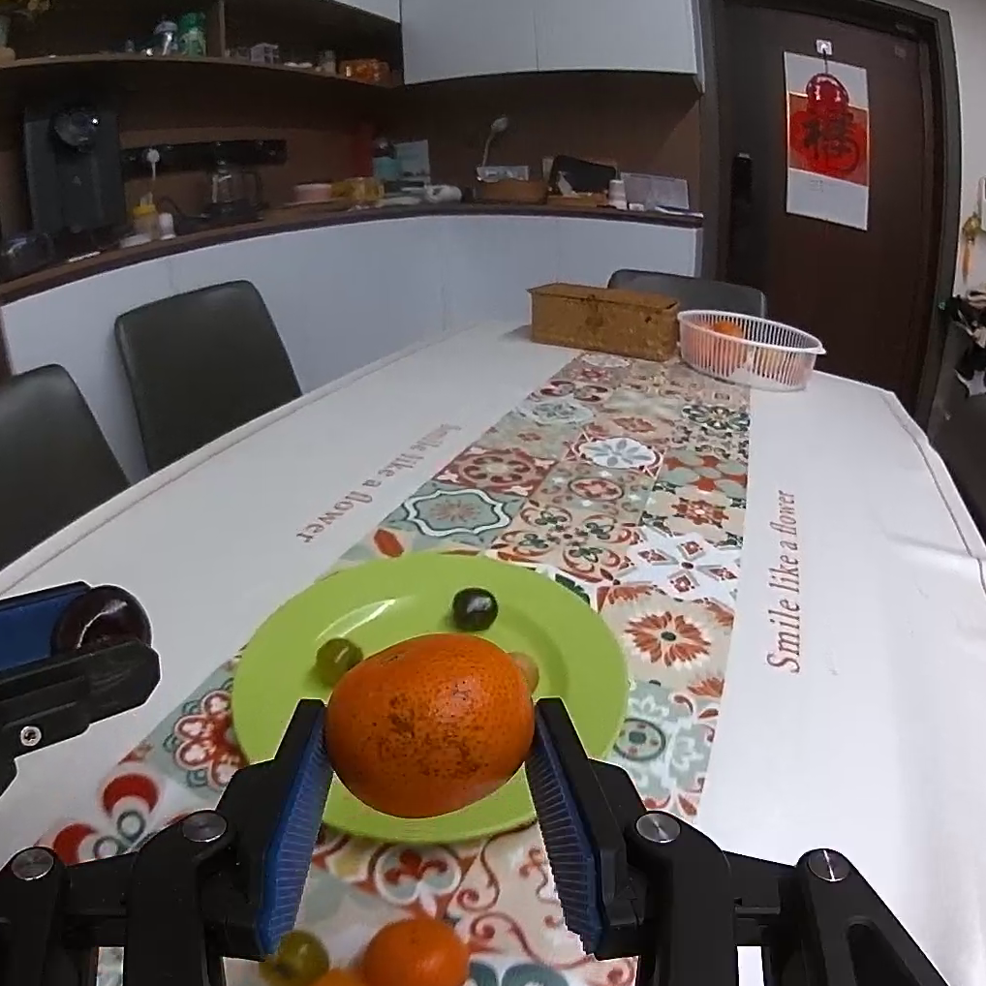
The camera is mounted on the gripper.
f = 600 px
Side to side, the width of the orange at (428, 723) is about 4.0 cm.
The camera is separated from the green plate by 39.0 cm.
